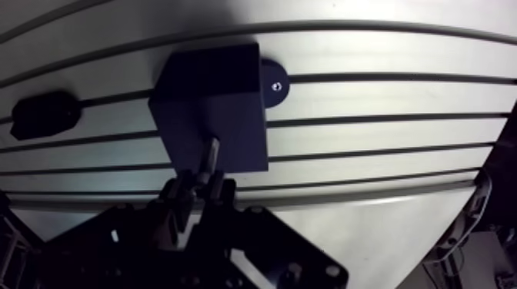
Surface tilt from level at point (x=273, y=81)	25 deg
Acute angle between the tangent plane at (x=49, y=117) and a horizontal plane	22 deg
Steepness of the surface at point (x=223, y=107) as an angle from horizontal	2 deg
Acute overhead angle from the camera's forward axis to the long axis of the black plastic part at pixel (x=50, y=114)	86 deg
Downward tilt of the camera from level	46 deg
